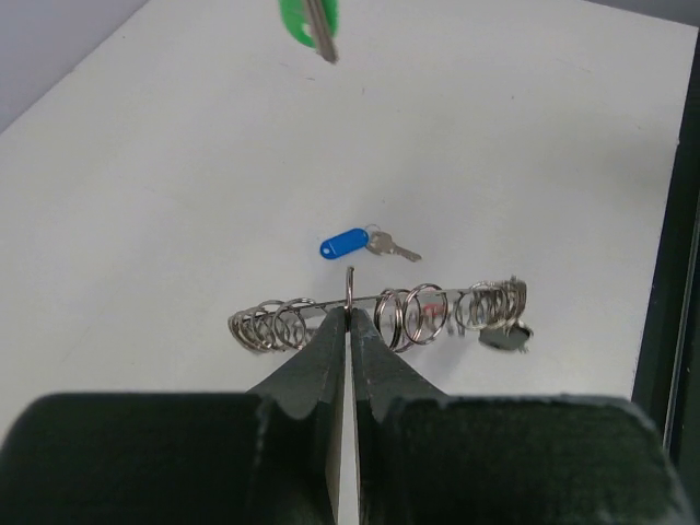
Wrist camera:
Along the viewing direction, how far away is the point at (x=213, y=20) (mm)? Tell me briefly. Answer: In camera coordinates, the point at (x=213, y=20) has a depth of 575 millimeters.
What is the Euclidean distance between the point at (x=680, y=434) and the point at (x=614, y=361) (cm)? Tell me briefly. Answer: The point at (x=680, y=434) and the point at (x=614, y=361) are 6.8 centimeters apart.
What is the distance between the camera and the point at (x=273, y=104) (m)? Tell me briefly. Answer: Relative to the camera, the point at (x=273, y=104) sits at a depth of 0.501 meters.
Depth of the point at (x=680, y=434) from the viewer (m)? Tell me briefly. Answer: The point at (x=680, y=434) lies at roughly 0.332 meters from the camera.
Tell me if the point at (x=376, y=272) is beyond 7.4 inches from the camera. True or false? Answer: true
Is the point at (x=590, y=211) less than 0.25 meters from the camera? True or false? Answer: false
